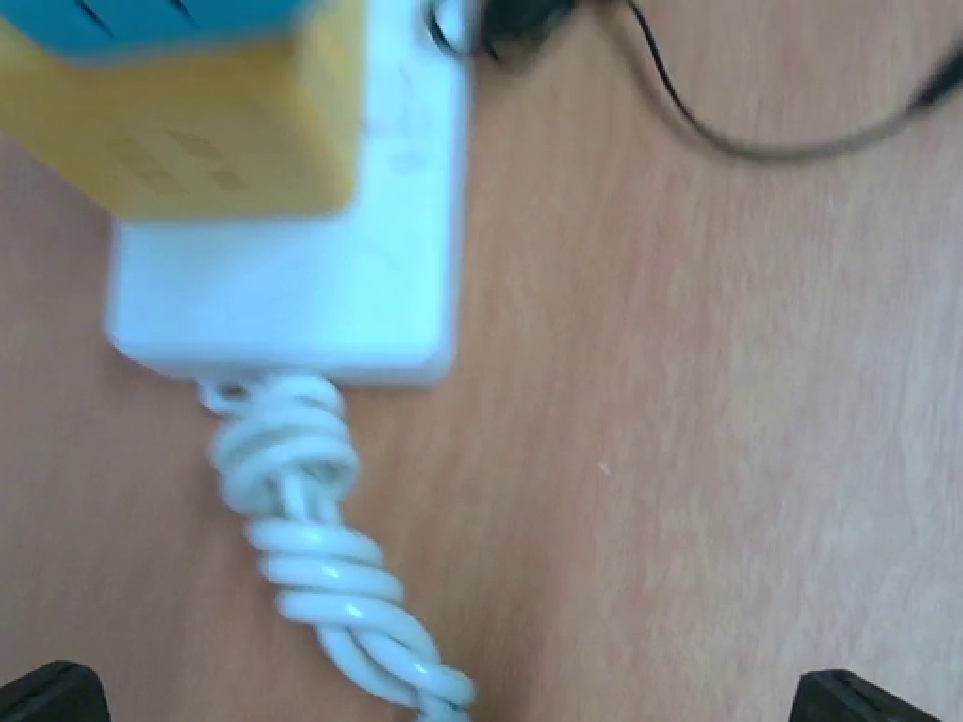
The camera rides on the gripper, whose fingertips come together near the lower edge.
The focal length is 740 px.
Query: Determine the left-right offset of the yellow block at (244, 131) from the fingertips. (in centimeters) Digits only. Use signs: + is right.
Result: -3.8
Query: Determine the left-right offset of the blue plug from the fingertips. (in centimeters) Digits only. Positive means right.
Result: -5.2
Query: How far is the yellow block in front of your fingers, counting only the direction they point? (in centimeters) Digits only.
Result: 7.2
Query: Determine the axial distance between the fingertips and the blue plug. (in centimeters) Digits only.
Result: 4.6
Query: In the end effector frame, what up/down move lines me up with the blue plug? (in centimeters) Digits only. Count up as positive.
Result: 8.0
